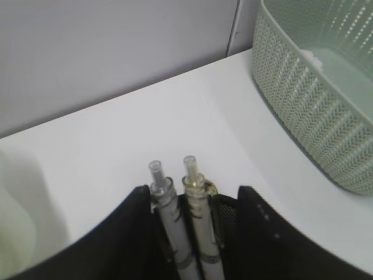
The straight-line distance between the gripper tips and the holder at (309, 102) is 15.5 cm.
